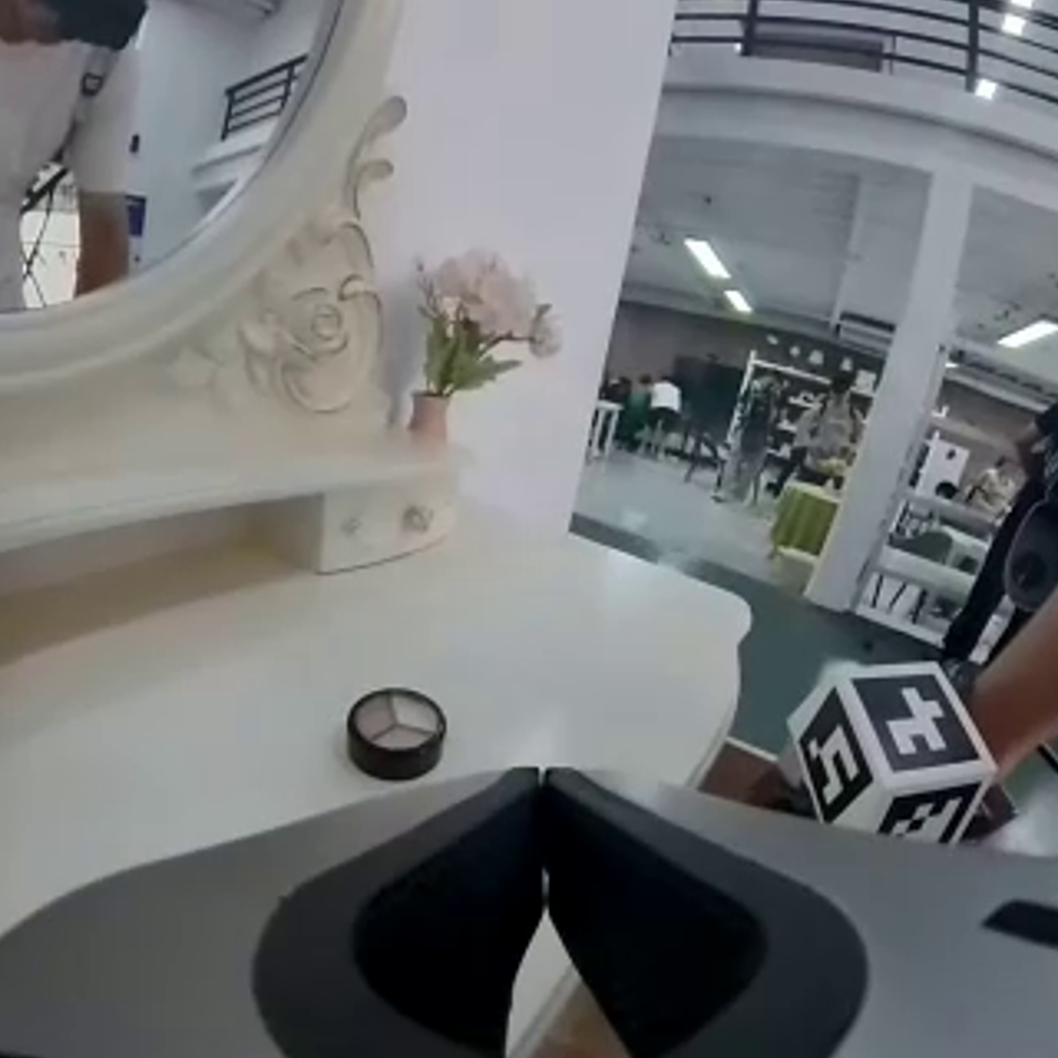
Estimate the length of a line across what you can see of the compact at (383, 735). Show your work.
True span ≈ 4.6 cm
Opposite edges: (348, 735), (444, 735)
Span in the image = 444 - 348 = 96 px
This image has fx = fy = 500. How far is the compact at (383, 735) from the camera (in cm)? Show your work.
Depth = focal length · true span / span in the image = 500 · 4.6 / 96 = 24.0 cm
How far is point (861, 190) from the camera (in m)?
2.31
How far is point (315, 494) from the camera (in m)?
0.35
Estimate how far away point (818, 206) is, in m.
2.76
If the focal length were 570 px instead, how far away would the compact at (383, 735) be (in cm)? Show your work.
Depth = focal length · true span / span in the image = 570 · 4.6 / 96 = 27.3 cm
